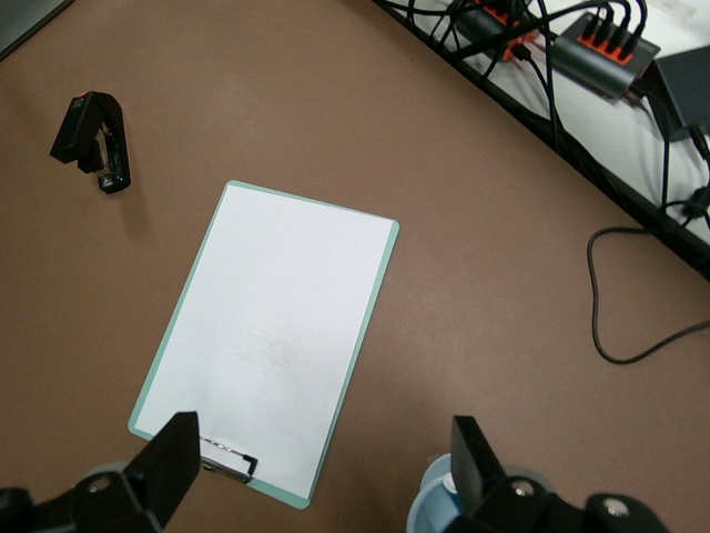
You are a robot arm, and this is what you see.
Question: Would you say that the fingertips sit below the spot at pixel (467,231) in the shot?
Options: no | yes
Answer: yes

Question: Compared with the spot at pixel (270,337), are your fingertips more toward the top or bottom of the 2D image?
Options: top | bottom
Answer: bottom

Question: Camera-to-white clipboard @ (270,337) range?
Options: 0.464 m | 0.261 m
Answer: 0.464 m

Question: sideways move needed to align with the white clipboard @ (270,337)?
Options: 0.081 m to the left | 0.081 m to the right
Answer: 0.081 m to the left

